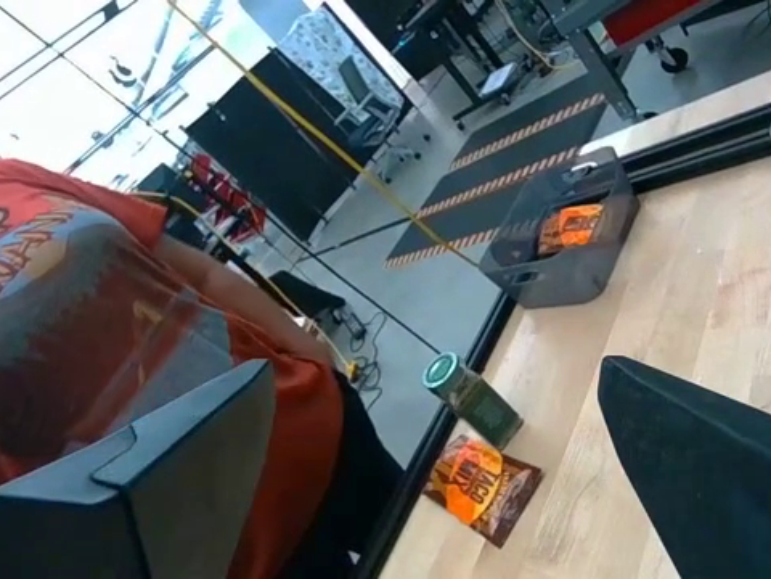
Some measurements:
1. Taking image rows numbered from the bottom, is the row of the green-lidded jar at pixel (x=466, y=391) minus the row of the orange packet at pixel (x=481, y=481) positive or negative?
positive
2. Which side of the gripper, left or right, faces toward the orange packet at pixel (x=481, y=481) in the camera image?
right
